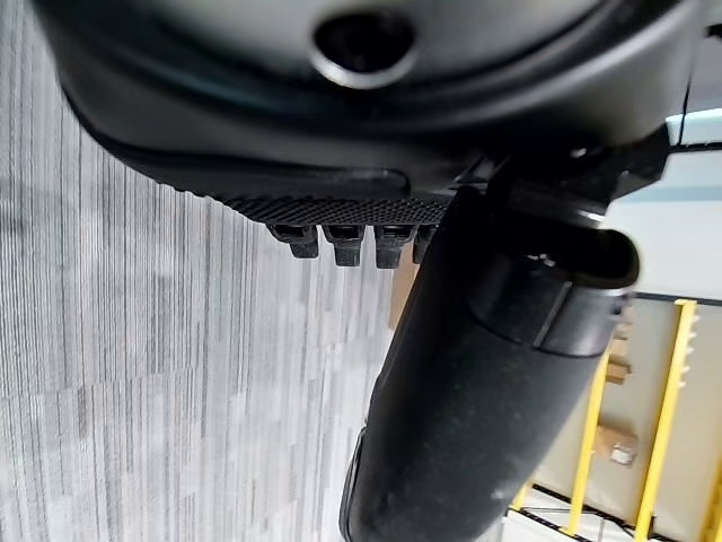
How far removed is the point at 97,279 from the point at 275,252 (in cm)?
36.0

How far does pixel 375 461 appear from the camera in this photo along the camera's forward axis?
70mm

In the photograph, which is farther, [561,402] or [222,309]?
[222,309]

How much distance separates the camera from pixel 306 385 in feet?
3.33

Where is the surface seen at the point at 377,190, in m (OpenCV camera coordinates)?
(0.000, -0.018, 0.067)

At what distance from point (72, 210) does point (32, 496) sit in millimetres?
455

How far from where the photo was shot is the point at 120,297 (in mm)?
593

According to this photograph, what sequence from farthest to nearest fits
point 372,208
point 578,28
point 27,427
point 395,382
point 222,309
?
point 222,309 > point 27,427 > point 372,208 > point 395,382 > point 578,28

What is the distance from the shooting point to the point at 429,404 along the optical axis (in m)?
0.06

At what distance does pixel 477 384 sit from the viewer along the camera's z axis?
59 millimetres

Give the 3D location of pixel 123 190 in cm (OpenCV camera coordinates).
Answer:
(-42.3, -15.7, 56.9)

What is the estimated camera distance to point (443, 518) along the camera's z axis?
68mm

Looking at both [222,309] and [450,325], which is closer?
[450,325]

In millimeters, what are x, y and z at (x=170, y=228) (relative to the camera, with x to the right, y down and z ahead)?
(-387, -105, 639)

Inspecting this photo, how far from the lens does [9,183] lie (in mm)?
459

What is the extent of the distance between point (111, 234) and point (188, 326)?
22.4 centimetres

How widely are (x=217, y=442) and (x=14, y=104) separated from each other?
2.341 feet

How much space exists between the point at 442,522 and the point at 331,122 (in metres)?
0.08

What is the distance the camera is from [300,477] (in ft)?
3.48

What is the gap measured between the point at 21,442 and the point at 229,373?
13.73 inches

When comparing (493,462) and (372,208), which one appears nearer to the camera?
(493,462)

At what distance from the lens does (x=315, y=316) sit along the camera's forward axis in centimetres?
99.3

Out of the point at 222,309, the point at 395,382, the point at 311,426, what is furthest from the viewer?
the point at 311,426
